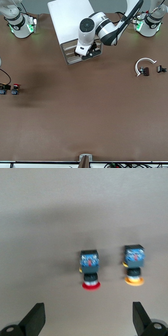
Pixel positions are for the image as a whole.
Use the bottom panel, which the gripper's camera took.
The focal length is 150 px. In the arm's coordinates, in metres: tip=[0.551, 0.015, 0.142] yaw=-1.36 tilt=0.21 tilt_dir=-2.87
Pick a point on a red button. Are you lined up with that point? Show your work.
Red button: pixel (90, 269)
Where the gripper would land: (91, 260)
Error right in the picture: about -0.003 m
Error up in the picture: about -0.018 m
Picture right, in the arm's axes = (cos(yaw), sin(yaw)) = (cos(-1.36), sin(-1.36)) = (0.209, -0.978)
Picture up, in the arm's axes = (-sin(yaw), cos(yaw)) = (0.978, 0.209)
Move = error right * picture right + error up * picture up = -0.003 * (0.209, -0.978) + (-0.018) * (0.978, 0.209) = (-0.018, -0.001) m
New position = tip + move = (0.551, 0.015) + (-0.018, -0.001) = (0.533, 0.014) m
Distance to move = sqrt((-0.018)^2 + (-0.001)^2) = 0.018 m
Lined up (within 0.02 m)? 0.018 < 0.02, so yes
